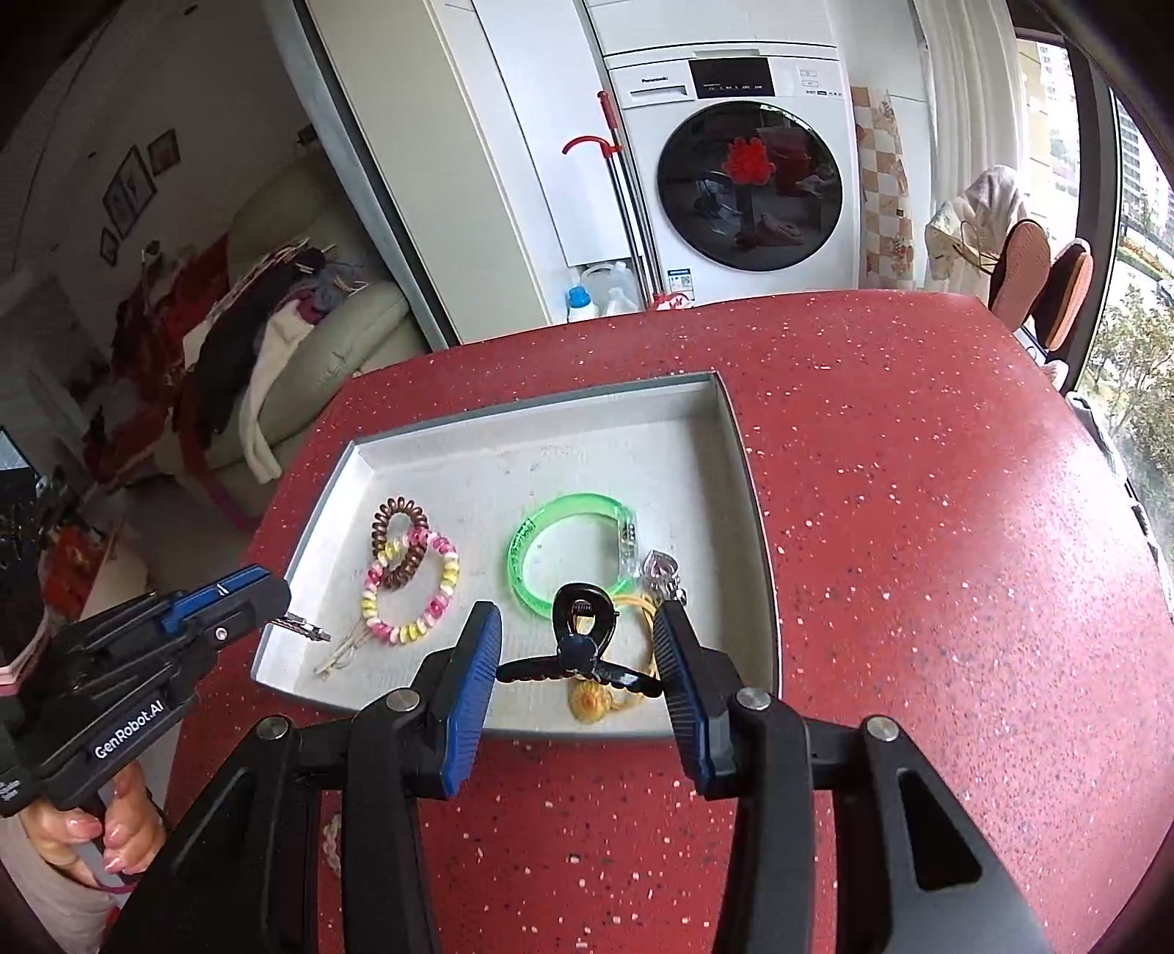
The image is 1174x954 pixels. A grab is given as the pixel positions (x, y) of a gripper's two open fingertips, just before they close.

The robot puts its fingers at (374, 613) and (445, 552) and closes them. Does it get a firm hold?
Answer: No

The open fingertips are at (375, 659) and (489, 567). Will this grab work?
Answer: No

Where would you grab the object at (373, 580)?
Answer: [[357, 632], [451, 528]]

